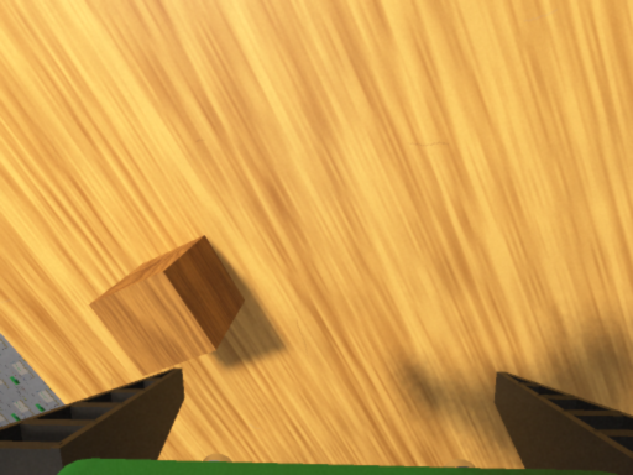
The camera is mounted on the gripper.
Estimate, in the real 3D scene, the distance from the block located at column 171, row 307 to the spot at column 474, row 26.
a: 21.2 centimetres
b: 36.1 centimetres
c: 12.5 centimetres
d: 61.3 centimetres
a
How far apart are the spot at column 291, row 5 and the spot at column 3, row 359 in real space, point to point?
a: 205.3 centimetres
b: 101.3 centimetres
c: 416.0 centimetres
a
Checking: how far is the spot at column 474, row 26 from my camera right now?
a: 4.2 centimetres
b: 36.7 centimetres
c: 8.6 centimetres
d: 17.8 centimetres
d
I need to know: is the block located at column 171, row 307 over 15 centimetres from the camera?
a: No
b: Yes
b
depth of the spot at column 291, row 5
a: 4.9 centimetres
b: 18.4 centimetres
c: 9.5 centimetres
b
